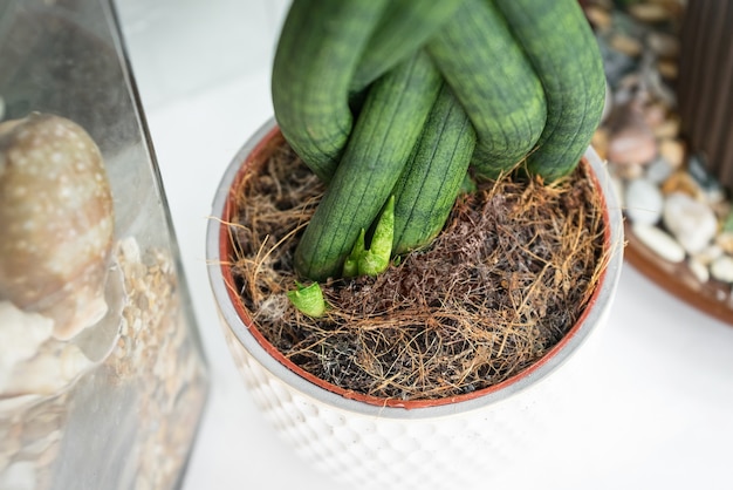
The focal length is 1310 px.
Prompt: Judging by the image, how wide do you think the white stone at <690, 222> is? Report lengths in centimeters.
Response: Close to 1.7 centimeters.

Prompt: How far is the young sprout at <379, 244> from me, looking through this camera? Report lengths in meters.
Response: Close to 0.366 meters.

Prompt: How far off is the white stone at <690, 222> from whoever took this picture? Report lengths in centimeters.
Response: Looks like 48.9 centimeters.

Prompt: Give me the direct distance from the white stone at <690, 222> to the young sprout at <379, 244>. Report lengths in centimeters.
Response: Approximately 17.0 centimeters.

